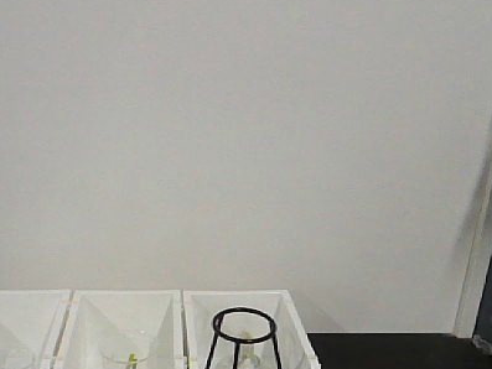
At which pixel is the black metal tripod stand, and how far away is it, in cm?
(217, 321), 88.5 cm
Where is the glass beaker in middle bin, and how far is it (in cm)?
(117, 354), 90.5 cm
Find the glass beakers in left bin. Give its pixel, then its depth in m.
(15, 359), 0.903 m
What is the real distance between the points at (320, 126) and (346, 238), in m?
0.177
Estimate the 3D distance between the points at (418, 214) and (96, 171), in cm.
48.4
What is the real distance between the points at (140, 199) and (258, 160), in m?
0.180
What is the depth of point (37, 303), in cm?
88.0
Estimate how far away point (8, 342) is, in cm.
90.9
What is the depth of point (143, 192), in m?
0.893
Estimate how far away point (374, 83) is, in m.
0.837
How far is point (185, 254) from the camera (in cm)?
93.0
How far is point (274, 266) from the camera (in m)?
0.939
